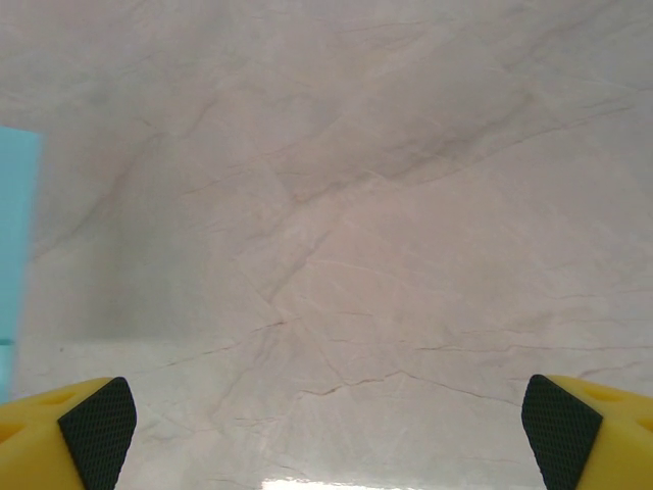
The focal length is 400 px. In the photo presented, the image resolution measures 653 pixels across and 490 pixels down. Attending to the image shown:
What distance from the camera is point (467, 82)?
23.5 cm

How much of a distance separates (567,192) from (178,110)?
0.277 metres

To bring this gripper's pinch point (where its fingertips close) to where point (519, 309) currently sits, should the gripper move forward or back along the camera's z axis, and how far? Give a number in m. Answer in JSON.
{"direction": "forward", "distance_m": 0.121}

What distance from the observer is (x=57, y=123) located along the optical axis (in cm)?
37.0

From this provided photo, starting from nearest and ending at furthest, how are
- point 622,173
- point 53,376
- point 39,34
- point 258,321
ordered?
point 622,173 < point 258,321 < point 53,376 < point 39,34

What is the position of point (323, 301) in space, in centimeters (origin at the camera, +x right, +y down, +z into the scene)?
(0.1, 3.5, 25.6)

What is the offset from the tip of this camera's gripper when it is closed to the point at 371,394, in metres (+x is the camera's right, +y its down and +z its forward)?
(0.029, 0.054, 0.147)

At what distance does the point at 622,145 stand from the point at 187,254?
279 millimetres

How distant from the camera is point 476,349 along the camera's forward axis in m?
0.220

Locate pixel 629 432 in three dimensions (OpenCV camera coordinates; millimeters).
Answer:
(50, 30, 64)

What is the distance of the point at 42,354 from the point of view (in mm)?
350

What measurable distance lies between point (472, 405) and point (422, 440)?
3.5 centimetres

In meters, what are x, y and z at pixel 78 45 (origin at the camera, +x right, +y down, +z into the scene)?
(-0.226, -0.186, 0.368)

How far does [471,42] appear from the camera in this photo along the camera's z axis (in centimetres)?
23.6

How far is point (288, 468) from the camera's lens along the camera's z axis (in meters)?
0.256

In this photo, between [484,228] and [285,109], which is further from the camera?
[285,109]

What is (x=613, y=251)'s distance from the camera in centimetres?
20.1

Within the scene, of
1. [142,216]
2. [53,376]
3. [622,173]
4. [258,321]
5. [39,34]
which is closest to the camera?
[622,173]

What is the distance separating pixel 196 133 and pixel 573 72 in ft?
0.822

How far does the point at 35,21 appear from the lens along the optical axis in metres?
0.395

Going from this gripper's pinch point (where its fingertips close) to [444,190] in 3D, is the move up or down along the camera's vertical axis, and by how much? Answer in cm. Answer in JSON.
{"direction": "up", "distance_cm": 6.8}

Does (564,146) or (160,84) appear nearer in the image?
(564,146)

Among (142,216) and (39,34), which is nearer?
(142,216)

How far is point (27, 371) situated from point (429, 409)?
1.149 feet

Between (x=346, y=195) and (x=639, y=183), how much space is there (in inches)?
6.09

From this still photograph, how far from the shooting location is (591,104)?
0.689 ft

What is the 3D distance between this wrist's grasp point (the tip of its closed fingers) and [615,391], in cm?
5.9
